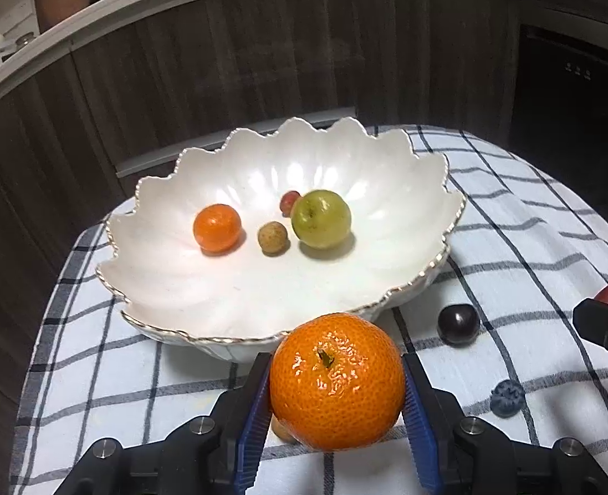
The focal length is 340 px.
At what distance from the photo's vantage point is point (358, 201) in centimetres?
32.9

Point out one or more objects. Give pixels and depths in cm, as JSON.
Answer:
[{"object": "large mandarin", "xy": [337, 382], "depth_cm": 9.1}, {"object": "checked cloth", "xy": [534, 242], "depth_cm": 25.1}]

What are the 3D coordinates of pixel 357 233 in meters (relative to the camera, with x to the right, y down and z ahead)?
(0.046, -0.013, 0.296)

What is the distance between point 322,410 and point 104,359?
229mm

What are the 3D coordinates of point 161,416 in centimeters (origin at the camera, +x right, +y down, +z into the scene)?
(-9.9, 11.0, 19.4)

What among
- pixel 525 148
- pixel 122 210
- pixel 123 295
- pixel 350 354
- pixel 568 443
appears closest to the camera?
pixel 568 443

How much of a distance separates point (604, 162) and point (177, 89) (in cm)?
86.3

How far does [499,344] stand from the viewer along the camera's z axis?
0.193 meters

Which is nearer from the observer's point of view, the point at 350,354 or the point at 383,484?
the point at 350,354

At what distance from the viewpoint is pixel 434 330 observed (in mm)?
215

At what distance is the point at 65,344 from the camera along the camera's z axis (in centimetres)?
25.0

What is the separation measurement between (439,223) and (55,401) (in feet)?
1.104

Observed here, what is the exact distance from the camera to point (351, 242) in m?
0.287

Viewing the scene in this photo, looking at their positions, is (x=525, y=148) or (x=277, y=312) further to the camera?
(x=525, y=148)

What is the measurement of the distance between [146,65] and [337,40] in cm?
40.0

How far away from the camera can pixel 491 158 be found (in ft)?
1.196

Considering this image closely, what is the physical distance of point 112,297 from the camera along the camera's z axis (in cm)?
28.9

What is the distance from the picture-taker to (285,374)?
9.8 centimetres
